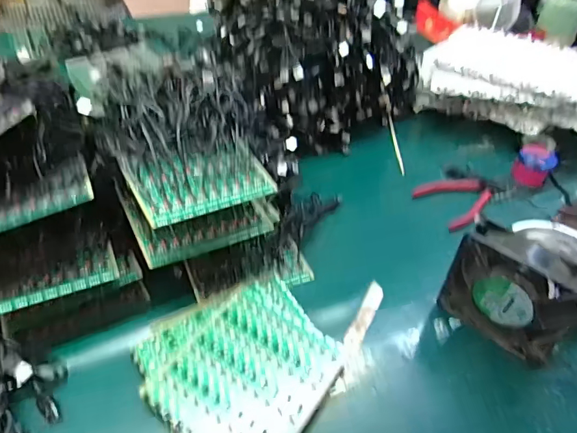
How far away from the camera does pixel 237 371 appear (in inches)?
16.88

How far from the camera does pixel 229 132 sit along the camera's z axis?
0.508 m

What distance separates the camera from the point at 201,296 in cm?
50.7

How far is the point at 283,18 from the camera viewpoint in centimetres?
63.9

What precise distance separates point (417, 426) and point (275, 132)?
1.397 ft

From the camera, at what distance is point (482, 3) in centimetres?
86.6

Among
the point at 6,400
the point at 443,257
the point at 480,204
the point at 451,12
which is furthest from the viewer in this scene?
the point at 451,12

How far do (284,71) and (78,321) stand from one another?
42.1cm

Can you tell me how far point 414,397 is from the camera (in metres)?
0.438

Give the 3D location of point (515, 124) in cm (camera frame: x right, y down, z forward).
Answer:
(37.4, -15.2, 72.3)

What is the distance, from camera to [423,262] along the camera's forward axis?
1.865 ft

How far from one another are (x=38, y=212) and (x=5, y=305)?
0.100 metres

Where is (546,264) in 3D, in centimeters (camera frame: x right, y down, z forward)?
(24.4, 4.6, 41.6)

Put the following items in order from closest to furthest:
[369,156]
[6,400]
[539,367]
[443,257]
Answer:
[6,400]
[539,367]
[443,257]
[369,156]

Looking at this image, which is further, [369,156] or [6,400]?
[369,156]

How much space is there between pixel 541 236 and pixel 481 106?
30.3cm

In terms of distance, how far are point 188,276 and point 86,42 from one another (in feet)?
2.108

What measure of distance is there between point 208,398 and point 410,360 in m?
0.212

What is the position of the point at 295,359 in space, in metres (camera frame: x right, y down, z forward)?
(0.007, 0.144, 0.439)

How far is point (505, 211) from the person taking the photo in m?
0.660

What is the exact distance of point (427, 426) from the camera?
1.380 feet

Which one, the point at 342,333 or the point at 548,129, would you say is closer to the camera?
the point at 342,333

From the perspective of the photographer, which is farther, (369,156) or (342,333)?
(369,156)
